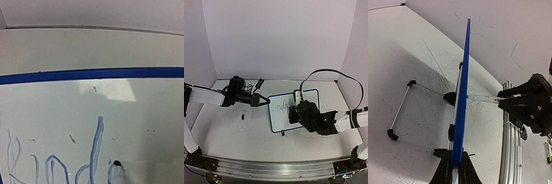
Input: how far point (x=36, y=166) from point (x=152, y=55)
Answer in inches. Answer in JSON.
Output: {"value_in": 15.2}
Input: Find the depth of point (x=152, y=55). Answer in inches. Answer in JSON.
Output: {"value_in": 18.8}
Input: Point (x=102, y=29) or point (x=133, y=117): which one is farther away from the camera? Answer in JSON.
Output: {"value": "point (x=102, y=29)"}
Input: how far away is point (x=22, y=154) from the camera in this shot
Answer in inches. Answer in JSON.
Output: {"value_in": 6.2}
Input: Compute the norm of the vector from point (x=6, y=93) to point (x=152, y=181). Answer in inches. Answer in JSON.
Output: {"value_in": 4.5}
